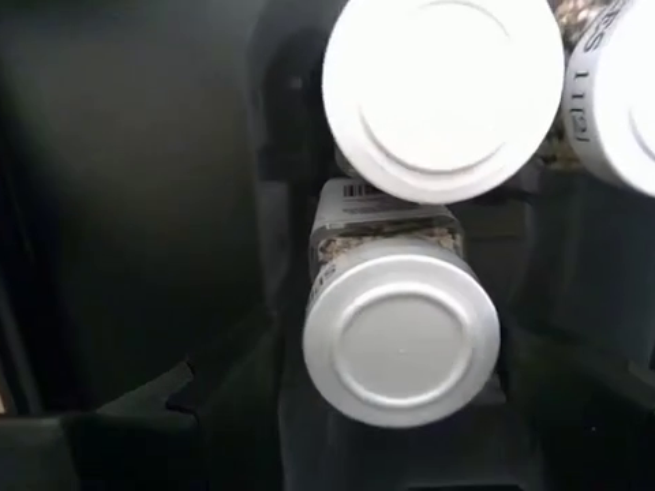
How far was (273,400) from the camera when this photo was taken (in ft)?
0.300

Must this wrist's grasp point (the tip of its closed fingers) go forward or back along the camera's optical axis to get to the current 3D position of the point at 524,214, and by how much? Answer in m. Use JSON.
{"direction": "forward", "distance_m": 0.099}

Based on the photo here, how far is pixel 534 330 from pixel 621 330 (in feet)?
0.615

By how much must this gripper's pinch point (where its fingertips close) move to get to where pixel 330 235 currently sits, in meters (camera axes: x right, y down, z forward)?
(-0.014, -0.023, 0.007)

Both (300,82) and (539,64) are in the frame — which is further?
(300,82)

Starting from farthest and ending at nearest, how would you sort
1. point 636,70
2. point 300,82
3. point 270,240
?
point 270,240 → point 300,82 → point 636,70

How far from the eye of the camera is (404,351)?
0.096m

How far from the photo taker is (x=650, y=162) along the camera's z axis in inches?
3.45

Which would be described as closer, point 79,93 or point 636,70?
point 636,70

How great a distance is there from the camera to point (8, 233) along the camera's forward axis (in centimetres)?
20.8

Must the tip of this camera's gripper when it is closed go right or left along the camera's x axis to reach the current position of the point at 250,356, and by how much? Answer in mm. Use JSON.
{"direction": "left", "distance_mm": 28}

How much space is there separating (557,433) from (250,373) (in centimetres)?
5.6

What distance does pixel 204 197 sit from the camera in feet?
0.691

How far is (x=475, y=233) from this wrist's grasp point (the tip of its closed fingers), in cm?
12.1

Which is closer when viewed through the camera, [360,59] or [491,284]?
[360,59]

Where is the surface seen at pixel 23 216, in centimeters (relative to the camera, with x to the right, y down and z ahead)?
(-14.3, -1.4, 21.4)

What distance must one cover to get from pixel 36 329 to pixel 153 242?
74mm

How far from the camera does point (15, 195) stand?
209 mm

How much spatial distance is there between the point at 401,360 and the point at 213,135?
145mm

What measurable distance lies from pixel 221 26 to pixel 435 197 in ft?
0.468

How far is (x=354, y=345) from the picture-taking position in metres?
0.096

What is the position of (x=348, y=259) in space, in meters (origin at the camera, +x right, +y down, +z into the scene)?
(0.005, 0.003, 0.100)

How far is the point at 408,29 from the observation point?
8.4 cm

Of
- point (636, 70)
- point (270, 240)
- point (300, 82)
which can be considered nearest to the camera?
point (636, 70)

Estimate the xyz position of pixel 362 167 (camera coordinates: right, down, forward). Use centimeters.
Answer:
(0.7, -1.6, 8.9)

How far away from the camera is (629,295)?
0.221 m

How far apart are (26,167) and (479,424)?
0.268m
